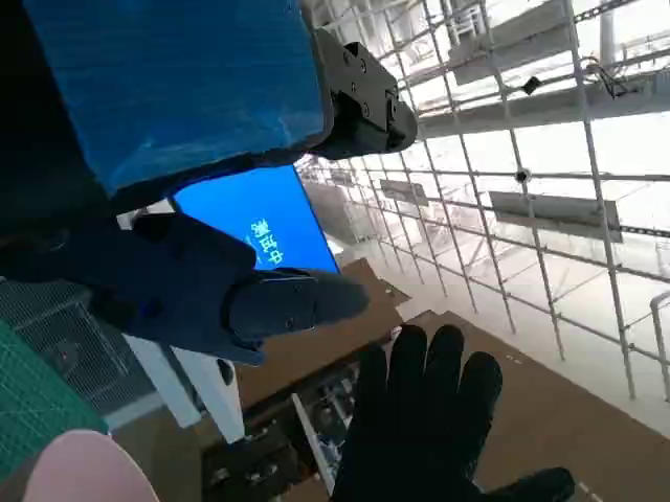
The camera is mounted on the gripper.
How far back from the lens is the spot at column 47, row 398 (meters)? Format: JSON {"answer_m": 0.45}
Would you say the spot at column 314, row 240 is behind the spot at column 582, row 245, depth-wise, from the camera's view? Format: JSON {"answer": false}
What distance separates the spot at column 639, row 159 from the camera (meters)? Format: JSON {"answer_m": 2.31}
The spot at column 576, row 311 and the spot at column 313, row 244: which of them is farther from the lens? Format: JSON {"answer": "spot at column 576, row 311"}
